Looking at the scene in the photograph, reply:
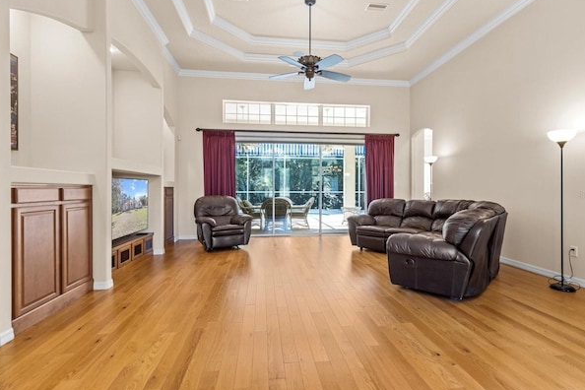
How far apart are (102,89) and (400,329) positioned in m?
3.82

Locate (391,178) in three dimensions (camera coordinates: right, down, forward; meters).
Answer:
(2.43, -0.40, 7.67)

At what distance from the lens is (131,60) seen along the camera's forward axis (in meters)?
4.40

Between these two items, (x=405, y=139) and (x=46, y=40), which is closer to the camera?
(x=46, y=40)

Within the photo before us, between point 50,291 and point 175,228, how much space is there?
4.18m

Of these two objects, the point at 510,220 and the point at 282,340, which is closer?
the point at 282,340

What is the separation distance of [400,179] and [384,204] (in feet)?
6.11

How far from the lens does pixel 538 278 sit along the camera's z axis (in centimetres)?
394

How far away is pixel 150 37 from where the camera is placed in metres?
4.93

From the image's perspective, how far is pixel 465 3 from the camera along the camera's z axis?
4438 mm

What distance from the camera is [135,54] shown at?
4293mm

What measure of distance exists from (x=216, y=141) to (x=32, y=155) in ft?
12.7

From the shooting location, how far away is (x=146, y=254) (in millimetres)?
5420

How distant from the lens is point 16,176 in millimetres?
2490

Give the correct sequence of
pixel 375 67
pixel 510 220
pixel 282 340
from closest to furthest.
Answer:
pixel 282 340 < pixel 510 220 < pixel 375 67

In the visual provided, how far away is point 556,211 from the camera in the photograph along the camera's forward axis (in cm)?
386

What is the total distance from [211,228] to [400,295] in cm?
358

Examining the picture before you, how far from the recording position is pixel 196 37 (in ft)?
18.2

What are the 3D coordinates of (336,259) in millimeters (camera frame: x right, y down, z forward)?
(717, 1050, 5111)

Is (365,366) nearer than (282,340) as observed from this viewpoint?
Yes

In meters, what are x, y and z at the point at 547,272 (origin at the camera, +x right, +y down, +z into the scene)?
(3.31, 1.00, 4.00)

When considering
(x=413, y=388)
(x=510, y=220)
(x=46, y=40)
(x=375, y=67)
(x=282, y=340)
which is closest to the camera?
(x=413, y=388)

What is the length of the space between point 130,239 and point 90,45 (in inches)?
110
